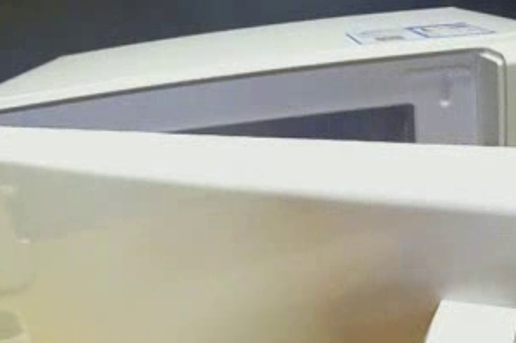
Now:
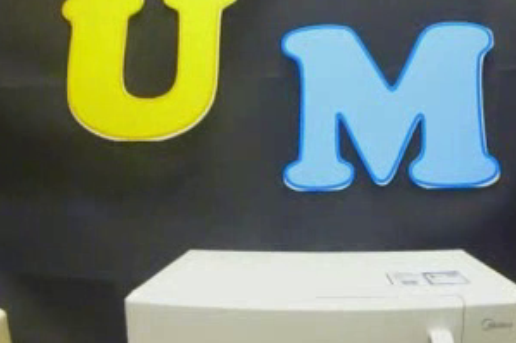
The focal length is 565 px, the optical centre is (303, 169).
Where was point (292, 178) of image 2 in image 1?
out of view
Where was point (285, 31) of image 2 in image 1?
out of view
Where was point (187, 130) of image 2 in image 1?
out of view
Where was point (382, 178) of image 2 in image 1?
out of view
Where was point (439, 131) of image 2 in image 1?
out of view
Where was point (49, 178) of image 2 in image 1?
out of view
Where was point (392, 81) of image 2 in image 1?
out of view
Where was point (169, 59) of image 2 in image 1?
out of view
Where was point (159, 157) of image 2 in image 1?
out of view
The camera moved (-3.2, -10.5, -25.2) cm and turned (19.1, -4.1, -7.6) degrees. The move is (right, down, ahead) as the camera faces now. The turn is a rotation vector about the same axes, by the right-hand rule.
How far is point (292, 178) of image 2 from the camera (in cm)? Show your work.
Same point in image 1: out of view, so can't triangulate
Depth: about 89.1 cm
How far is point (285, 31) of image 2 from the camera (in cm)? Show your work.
Same point in image 1: out of view, so can't triangulate
Depth: about 90.1 cm
